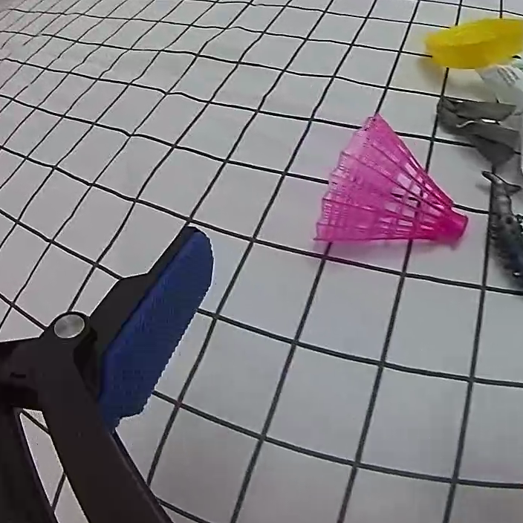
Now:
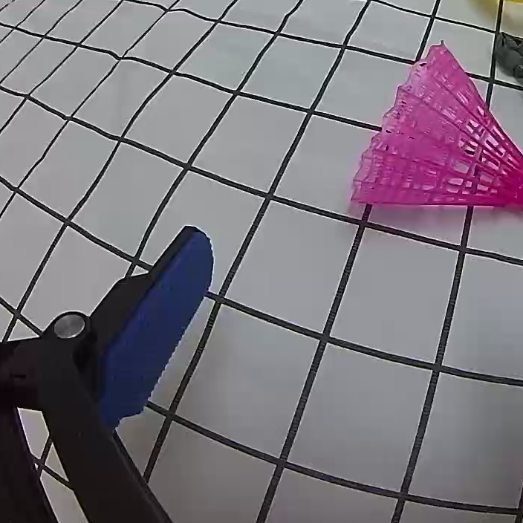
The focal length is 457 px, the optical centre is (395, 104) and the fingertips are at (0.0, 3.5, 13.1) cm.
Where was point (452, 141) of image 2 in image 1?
[388, 190]
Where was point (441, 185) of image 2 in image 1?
[382, 224]
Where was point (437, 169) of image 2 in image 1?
[379, 212]
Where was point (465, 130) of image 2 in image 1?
[396, 181]
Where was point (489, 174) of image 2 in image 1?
[421, 214]
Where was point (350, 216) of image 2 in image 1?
[315, 252]
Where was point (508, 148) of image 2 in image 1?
[433, 192]
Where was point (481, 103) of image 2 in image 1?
[412, 159]
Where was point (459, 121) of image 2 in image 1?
[390, 174]
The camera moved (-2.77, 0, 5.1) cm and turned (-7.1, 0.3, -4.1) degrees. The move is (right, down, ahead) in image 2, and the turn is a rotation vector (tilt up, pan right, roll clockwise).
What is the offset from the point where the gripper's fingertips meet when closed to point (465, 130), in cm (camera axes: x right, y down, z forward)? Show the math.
In image 1: (396, 181)
Lens distortion: small
Without the rotation = (396, 181) rotated by (7.1, -0.3, 4.1) degrees = (390, 124)
Parallax in x = 390 - 465 = -75 px
Pixels from centre = 390 - 395 = -5 px
Depth = (focal length * move right - pixels from centre * move ahead) / parallax = (457 * (-2.77) - (-5) * 5.1) / (-75) = (-1265.89 - (-25.5)) / (-75) = -1240.39 / (-75) = 16.5 cm
Right of the camera = (x - centre x) * depth / focal length = (465 - 395) * 16.5 / 457 = 2.5 cm
Down from the camera = (y - centre y) * depth / focal length = (130 - 104) * 16.5 / 457 = 0.9 cm
From the fingertips = (right, down, depth) - fingertips = (2.5, 0.9, 16.5) - (0.0, 3.5, 13.1) = (2.5, -2.6, 3.4) cm
Between the fingers? no
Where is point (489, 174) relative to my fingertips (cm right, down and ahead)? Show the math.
In image 1: (421, 214)
Lens distortion: small
Without the rotation = (421, 214) rotated by (7.1, -0.3, 4.1) degrees = (412, 157)
Parallax in x = 412 - 489 = -77 px
Pixels from centre = 412 - 395 = 17 px
Depth = (focal length * move right - pixels from centre * move ahead) / parallax = (457 * (-2.77) - 17 * 5.1) / (-77) = (-1265.89 - 86.7) / (-77) = -1352.59 / (-77) = 17.6 cm
Right of the camera = (x - centre x) * depth / focal length = (489 - 395) * 17.6 / 457 = 3.6 cm
Down from the camera = (y - centre y) * depth / focal length = (174 - 104) * 17.6 / 457 = 2.7 cm
From the fingertips = (right, down, depth) - fingertips = (3.6, 2.7, 17.6) - (0.0, 3.5, 13.1) = (3.6, -0.8, 4.5) cm
Between the fingers? no
